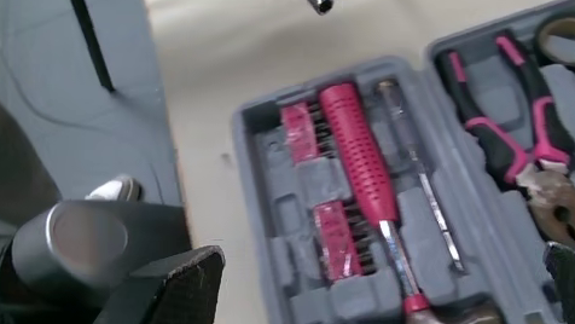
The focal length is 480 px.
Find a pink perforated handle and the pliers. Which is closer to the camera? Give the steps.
Pink perforated handle: at (340, 103), depth: about 29.8 cm
Pliers: at (539, 172), depth: about 25.8 cm
Depths: 25.8 < 29.8
Closer: pliers
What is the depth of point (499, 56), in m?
0.30
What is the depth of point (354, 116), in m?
0.29
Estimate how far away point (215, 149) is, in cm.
31.8
